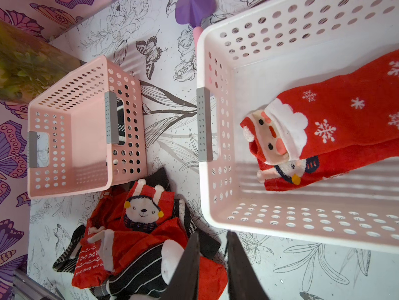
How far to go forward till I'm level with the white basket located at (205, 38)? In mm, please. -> About 166mm along the axis.
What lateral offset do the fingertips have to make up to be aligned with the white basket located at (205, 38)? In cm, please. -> Approximately 1.0cm to the left.
